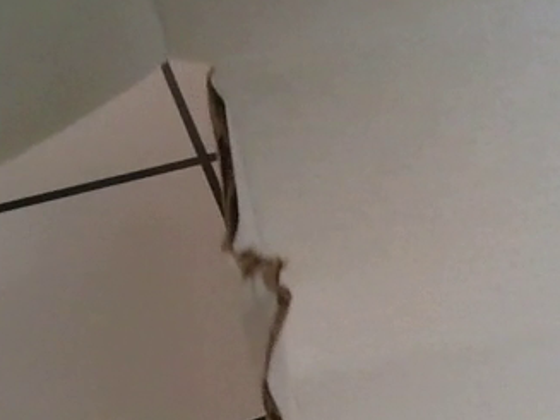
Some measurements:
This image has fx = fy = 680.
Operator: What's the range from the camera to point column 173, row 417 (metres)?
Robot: Around 0.191 metres
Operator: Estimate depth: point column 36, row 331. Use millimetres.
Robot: Around 205 millimetres
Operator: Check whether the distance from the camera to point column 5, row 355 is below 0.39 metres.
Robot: Yes
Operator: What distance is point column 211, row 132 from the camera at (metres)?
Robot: Around 0.259 metres
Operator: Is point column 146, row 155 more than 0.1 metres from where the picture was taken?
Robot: Yes
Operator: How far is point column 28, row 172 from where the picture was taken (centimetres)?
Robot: Around 24.1 centimetres
